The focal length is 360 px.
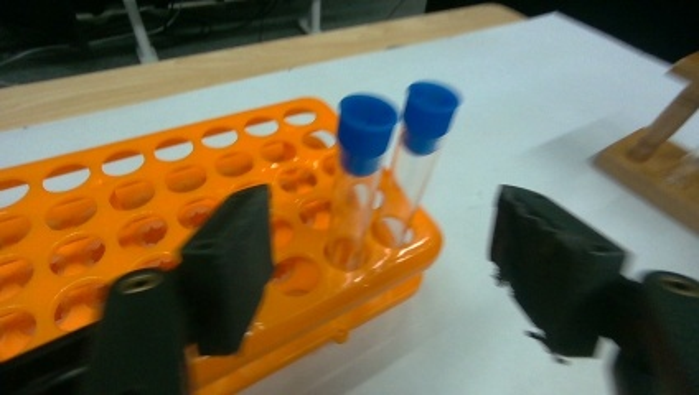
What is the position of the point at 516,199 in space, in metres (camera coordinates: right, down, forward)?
(0.041, 0.001, 0.087)

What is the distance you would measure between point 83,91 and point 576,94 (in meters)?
0.453

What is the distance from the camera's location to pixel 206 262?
0.067m

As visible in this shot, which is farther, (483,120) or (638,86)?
(638,86)

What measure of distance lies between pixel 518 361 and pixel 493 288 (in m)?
0.038

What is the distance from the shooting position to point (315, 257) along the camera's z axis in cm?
14.0

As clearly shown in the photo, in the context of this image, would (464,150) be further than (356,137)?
Yes

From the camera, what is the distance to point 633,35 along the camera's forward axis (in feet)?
2.681

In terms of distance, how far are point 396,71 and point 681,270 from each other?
0.853 ft

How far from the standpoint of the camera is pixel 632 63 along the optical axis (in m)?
0.408

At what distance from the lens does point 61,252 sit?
0.133m

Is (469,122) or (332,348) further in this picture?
(469,122)

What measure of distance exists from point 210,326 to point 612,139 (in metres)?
0.351

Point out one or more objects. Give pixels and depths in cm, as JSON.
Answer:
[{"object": "orange rack", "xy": [165, 214], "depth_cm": 14.7}]

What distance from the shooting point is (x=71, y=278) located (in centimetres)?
12.5

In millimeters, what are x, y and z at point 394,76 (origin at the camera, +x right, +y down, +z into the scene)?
(44, -114, 335)

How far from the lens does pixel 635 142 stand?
27.3 cm

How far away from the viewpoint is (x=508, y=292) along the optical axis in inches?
7.58
